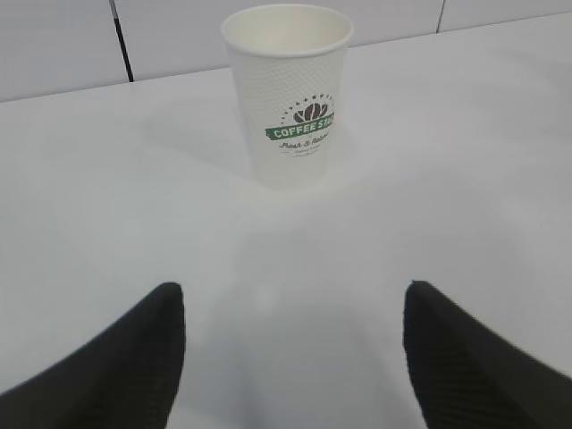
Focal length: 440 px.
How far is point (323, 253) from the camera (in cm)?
29.5
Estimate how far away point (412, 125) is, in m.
0.420
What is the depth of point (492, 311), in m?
0.260
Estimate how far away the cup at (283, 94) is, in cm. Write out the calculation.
Real size ≈ 7.1 cm
Edge pixels: (239, 105), (340, 82)
Apparent size = sqrt((340 - 239)^2 + (105 - 82)^2) = 104 px
Depth = focal length * real size / apparent size = 440 * 7.1 / 104 = 30.0 cm
